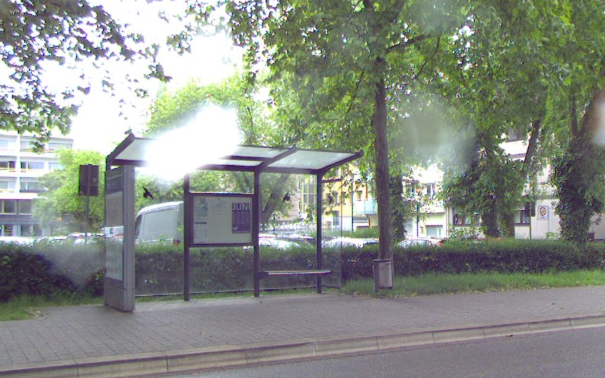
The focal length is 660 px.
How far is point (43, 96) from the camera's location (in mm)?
15569

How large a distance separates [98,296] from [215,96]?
94.8 ft

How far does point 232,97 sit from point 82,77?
2905cm

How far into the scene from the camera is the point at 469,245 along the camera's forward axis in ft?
61.9

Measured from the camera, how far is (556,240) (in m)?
20.8

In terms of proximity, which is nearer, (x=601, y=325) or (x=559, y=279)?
(x=601, y=325)

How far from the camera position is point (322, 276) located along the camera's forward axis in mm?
16610

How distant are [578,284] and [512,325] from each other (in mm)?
5517

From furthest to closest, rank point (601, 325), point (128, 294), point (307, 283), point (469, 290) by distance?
point (307, 283) → point (469, 290) → point (128, 294) → point (601, 325)

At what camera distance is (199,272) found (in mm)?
15600

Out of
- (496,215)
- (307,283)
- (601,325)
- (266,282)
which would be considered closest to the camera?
(601,325)

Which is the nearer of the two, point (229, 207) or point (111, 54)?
point (229, 207)

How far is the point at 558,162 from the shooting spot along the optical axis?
21155 millimetres

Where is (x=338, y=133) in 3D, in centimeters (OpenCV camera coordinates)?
(93, -133, 1687)

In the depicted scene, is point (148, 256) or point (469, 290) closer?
point (469, 290)

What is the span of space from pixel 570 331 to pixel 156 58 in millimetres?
9550

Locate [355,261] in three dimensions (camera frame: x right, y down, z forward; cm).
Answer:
(138, 182, 1728)

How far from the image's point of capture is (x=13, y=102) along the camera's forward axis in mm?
15786

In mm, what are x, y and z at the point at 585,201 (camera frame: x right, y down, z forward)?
(9242, 391, 21516)

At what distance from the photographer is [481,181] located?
25.3 metres

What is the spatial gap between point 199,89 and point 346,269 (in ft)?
83.1

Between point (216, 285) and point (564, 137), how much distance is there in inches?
497

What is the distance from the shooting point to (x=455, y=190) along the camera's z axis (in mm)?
26171
